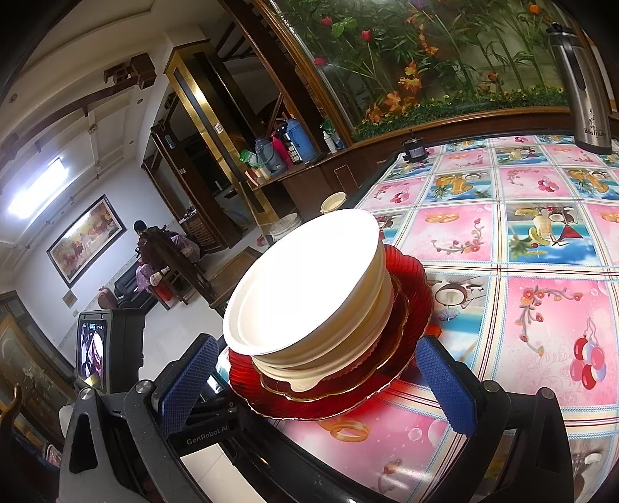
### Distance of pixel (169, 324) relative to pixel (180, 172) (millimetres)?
Somewhere around 2320 millimetres.

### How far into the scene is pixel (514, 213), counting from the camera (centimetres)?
I'd estimate 23.2 centimetres.

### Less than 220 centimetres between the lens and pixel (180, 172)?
nope

